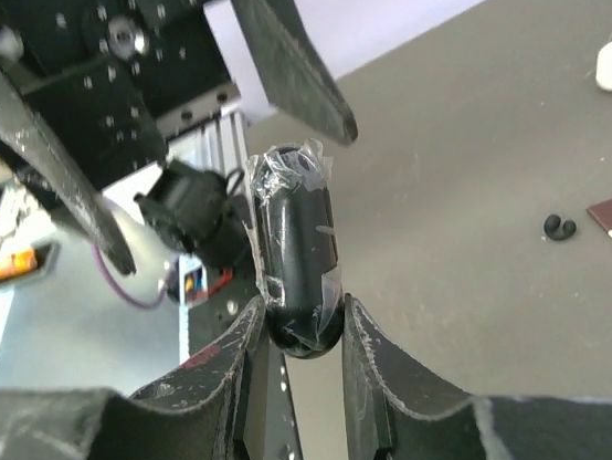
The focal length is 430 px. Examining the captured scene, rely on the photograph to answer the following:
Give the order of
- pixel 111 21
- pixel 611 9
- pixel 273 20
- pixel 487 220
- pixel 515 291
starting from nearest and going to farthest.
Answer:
pixel 273 20
pixel 111 21
pixel 515 291
pixel 487 220
pixel 611 9

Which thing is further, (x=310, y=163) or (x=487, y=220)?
(x=487, y=220)

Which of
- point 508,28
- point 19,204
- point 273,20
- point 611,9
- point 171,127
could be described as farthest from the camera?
point 19,204

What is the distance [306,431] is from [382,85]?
1.564 feet

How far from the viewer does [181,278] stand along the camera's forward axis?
1.933ft

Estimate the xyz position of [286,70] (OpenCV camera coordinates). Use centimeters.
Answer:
(-0.8, -6.3, 17.5)

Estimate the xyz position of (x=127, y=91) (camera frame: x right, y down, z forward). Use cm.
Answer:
(-7.6, -5.9, 18.8)

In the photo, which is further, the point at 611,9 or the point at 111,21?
the point at 611,9

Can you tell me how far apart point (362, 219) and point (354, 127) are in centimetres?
35.9

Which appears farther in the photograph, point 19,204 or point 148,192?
point 19,204

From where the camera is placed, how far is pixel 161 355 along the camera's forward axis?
52.6cm

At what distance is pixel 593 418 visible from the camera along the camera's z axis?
0.032m

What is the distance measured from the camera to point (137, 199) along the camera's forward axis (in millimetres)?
449

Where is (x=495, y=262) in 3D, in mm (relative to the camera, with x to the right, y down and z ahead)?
(184, 32, 412)

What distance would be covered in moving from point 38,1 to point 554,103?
50.0cm

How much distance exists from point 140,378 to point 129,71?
427 mm

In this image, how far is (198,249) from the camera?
0.501 metres

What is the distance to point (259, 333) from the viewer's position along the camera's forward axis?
108 millimetres

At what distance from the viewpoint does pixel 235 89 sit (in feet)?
0.720

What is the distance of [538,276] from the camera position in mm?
386

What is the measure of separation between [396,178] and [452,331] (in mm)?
206

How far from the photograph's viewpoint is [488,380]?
356 millimetres

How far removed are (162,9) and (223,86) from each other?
0.045 meters
